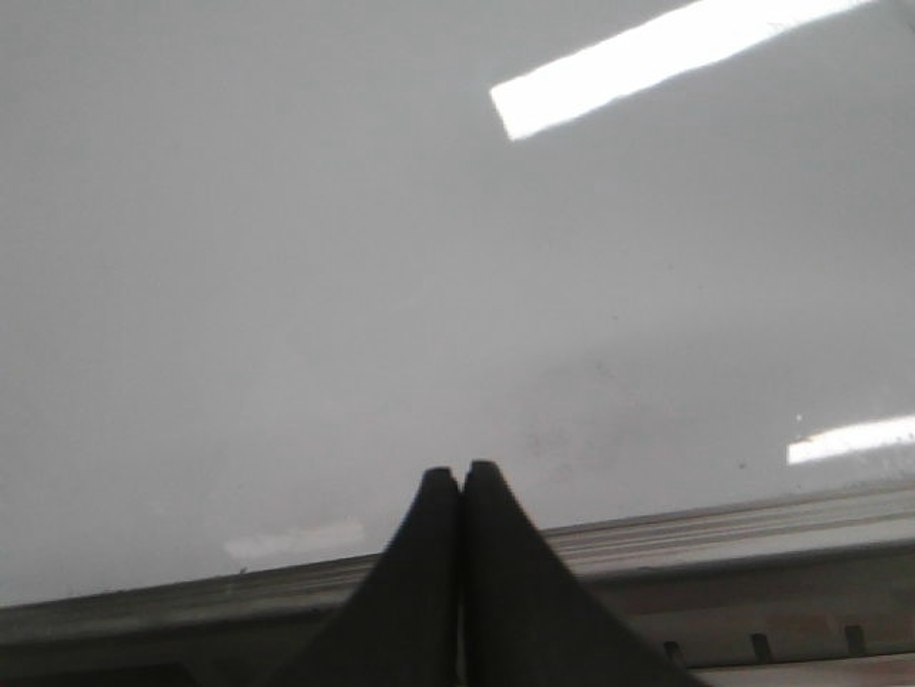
[INFO] offset from gripper axis to the board at (286, 216): left: 78 mm; up: 6 mm
[INFO] depth of the board at (286, 216): 320 mm
